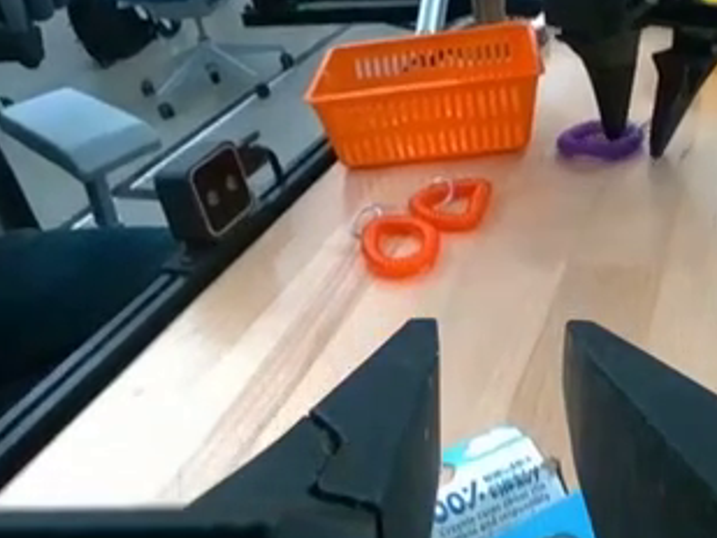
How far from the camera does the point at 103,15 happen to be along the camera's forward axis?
365.5 cm

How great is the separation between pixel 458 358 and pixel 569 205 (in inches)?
5.41

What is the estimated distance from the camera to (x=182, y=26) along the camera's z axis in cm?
382.5

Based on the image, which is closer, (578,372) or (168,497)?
(578,372)

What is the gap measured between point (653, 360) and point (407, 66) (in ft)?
1.613

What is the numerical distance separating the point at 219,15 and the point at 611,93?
3280mm

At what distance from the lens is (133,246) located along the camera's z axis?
73.7 centimetres

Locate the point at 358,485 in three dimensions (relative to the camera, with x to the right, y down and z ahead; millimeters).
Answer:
(0, 18, 63)

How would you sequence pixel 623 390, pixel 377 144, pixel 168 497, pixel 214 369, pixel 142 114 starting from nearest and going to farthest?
pixel 623 390 → pixel 168 497 → pixel 214 369 → pixel 377 144 → pixel 142 114

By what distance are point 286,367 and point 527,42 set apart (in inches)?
11.80

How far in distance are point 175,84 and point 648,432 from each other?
355.5 centimetres

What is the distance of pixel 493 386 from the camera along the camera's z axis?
12.29 inches

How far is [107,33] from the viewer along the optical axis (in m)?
3.706

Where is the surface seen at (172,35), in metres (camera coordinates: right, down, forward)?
(-0.930, -1.183, 3.864)

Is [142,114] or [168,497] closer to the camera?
[168,497]

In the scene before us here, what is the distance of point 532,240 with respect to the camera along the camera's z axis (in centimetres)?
39.7

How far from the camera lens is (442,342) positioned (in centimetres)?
34.3

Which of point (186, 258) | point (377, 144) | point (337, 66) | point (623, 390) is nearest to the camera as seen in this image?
point (623, 390)

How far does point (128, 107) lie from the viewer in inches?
130.46

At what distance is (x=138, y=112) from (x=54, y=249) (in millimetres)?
2690

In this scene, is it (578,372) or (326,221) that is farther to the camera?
(326,221)

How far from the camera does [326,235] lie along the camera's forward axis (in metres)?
0.441

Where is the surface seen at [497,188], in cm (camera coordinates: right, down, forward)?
(8.5, -4.9, 45.1)
